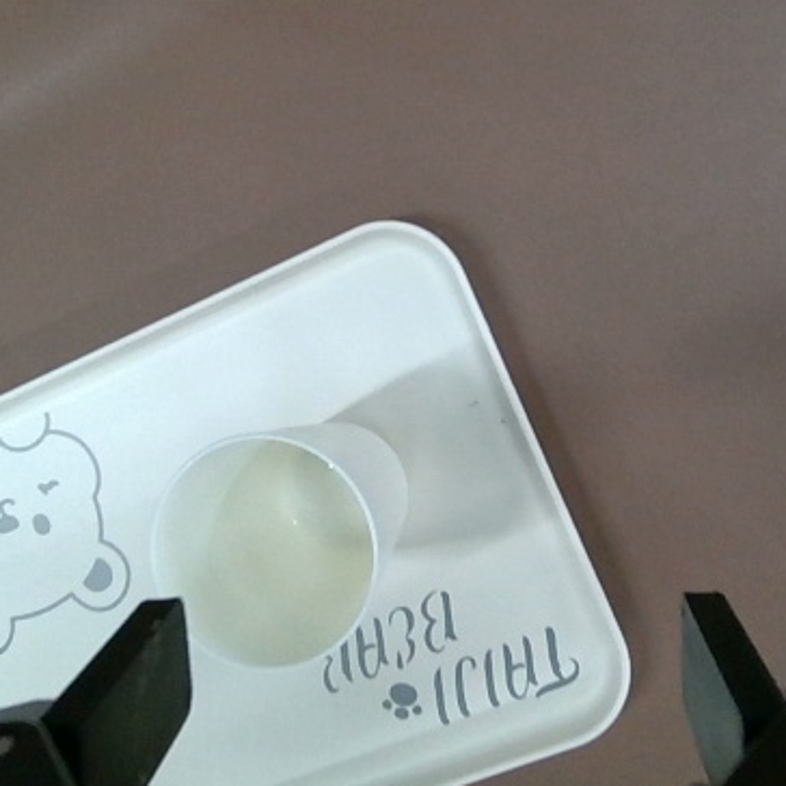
1. To close the horizontal gap between the cup at pixel (275,532) and the gripper by moving only the cup at pixel (275,532), should it be shifted left or right?
Right
2. Which side of the cup at pixel (275,532) would you tap to send it toward the middle of the picture, right or left?
Left
